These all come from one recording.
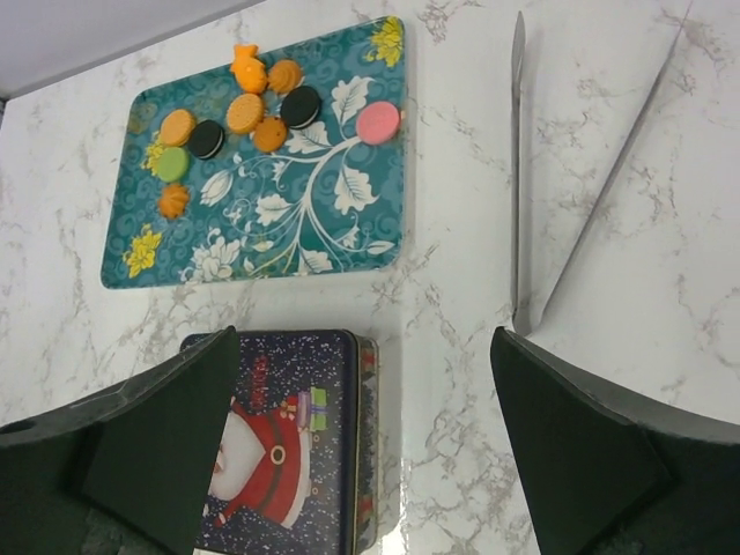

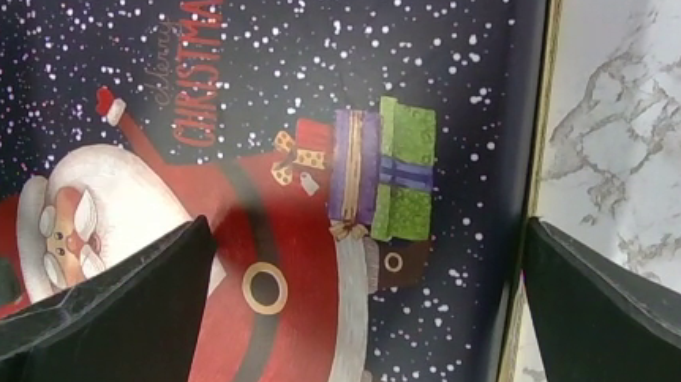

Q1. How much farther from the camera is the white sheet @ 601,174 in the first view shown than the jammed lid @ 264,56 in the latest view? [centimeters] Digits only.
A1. 21.1

